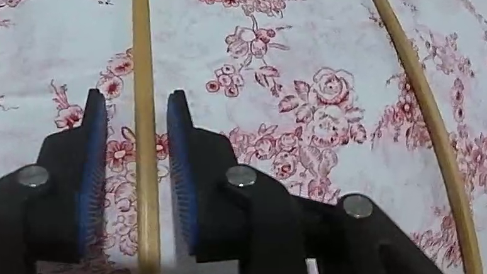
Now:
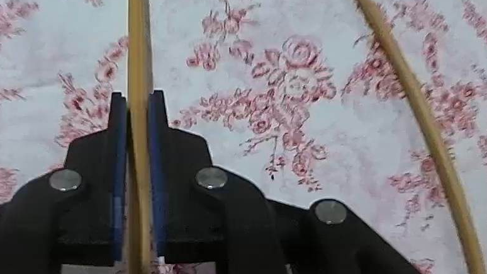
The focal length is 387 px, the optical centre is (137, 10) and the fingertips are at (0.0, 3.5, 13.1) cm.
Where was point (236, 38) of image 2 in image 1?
[262, 63]
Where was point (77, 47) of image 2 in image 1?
[76, 52]
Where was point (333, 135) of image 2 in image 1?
[360, 185]
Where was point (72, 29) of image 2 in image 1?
[70, 29]
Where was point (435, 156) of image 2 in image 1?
[455, 212]
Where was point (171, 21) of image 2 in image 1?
[190, 34]
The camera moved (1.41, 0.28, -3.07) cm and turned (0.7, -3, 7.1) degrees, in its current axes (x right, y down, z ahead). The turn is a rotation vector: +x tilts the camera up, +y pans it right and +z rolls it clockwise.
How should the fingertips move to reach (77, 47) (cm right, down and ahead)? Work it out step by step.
In image 1: (76, 52)
Lens distortion: small
Without the rotation = (76, 52) rotated by (-0.7, 3, -7.1) degrees = (102, 62)
Disparity in x = 102 - 77 = 25 px
Pixels from centre = 102 - 137 = -35 px
Depth = (focal length * move right - pixels from centre * move ahead) / disparity = (387 * 1.41 - (-35) * (-3.07)) / 25 = (545.67 - 107.45) / 25 = 438.22 / 25 = 17.5 cm
Right of the camera = (x - centre x) * depth / focal length = (77 - 137) * 17.5 / 387 = -2.7 cm
Down from the camera = (y - centre y) * depth / focal length = (47 - 10) * 17.5 / 387 = 1.7 cm
From the fingertips = (right, down, depth) - fingertips = (-2.7, 1.7, 17.5) - (0.0, 3.5, 13.1) = (-2.7, -1.8, 4.4) cm
Between the fingers? no
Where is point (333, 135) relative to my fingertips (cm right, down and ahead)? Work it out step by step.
In image 1: (360, 185)
Lens distortion: too large to triangulate
Estimated depth: about 14.0 cm
Right of the camera: about 8.1 cm
Down from the camera: about 5.2 cm
From the fingertips = (right, down, depth) - fingertips = (8.1, 5.2, 14.0) - (0.0, 3.5, 13.1) = (8.1, 1.7, 0.9) cm
Between the fingers? no
